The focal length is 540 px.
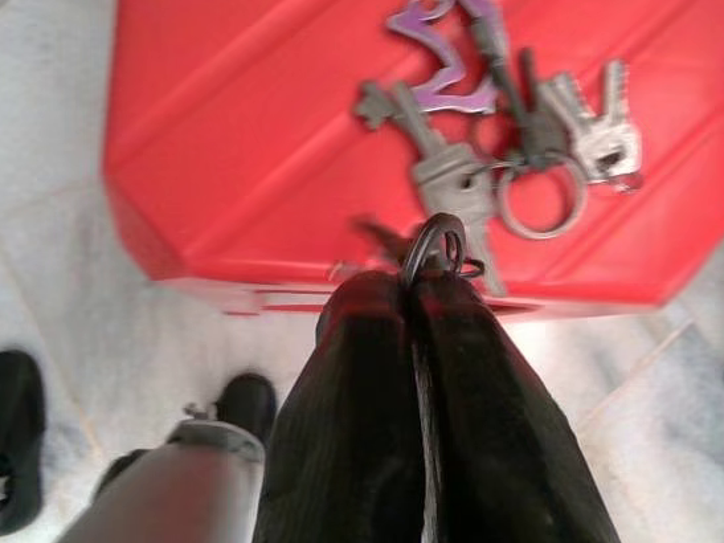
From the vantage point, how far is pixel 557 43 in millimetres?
216

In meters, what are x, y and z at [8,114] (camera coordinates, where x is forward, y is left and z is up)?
(0.629, 0.417, 0.186)

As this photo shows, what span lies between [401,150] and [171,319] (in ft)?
1.619

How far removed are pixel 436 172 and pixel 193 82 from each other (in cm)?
10.0

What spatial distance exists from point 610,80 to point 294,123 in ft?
0.435

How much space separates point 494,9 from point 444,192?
0.080m

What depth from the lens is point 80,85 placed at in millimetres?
635

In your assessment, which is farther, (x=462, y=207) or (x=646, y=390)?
(x=646, y=390)

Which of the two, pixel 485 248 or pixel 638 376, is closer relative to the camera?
pixel 485 248

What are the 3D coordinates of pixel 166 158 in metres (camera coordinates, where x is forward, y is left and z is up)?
(0.206, 0.076, 0.044)

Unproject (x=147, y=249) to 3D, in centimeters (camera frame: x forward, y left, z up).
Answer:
(22.0, 8.8, 0.9)

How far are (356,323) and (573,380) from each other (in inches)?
26.24

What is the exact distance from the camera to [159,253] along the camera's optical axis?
0.699 feet

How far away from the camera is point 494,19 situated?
21.1 cm

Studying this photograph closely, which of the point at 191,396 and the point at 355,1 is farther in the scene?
the point at 191,396

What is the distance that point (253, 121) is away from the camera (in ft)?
0.679

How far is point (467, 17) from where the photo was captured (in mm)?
212

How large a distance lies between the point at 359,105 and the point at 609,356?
587 mm

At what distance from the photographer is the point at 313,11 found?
0.686 ft

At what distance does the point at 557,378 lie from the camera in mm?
665

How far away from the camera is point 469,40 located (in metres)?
0.211
